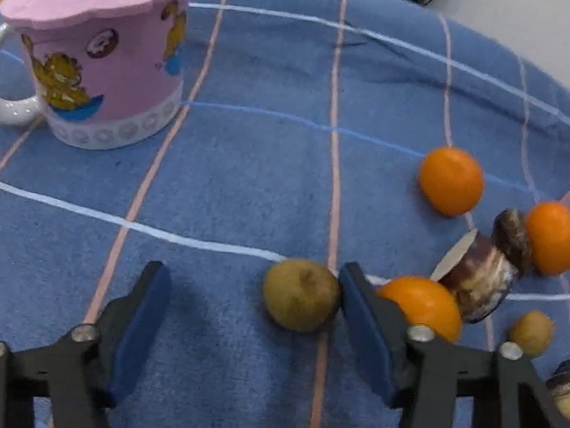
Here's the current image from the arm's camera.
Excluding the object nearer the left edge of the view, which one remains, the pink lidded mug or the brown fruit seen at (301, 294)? the brown fruit
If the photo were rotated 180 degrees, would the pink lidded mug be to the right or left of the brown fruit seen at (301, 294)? right
